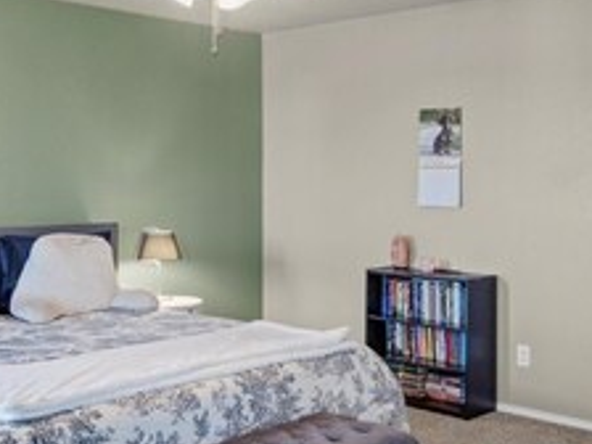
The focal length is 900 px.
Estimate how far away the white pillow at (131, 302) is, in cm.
480.7
